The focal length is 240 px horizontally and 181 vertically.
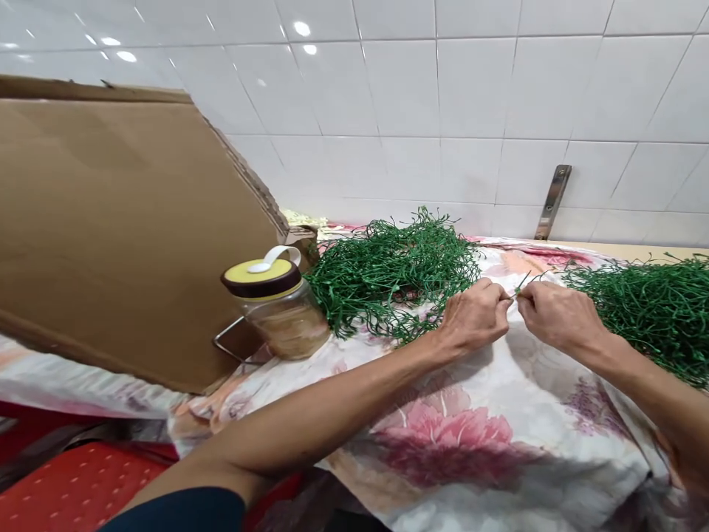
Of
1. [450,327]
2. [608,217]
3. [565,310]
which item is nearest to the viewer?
[565,310]

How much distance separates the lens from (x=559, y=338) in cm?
19.5

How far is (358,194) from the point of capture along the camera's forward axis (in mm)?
754

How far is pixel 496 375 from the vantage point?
0.269 m

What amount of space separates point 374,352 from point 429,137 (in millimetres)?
599

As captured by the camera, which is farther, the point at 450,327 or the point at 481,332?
the point at 450,327

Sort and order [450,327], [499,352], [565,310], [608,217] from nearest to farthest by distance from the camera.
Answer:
[565,310] → [450,327] → [499,352] → [608,217]

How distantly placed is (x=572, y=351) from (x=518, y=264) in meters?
0.331

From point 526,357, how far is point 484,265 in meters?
0.281

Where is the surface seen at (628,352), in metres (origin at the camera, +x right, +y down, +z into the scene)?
(0.266, 0.122, 0.156)

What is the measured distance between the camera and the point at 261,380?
0.390 meters

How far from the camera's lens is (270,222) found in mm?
450

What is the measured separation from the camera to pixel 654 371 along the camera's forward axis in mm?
138

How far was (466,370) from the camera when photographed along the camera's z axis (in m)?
0.292

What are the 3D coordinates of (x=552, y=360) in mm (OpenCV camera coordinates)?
(257, 175, 252)

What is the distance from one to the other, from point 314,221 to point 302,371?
0.610 m

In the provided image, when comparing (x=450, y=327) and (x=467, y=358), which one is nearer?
(x=450, y=327)

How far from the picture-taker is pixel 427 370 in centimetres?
25.4

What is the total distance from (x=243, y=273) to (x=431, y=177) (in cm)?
51.2

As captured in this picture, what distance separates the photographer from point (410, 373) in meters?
0.254

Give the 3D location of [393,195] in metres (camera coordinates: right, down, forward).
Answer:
(0.107, -0.264, 0.695)

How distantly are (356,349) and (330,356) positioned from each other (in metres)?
0.036

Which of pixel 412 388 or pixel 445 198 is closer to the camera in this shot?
pixel 412 388
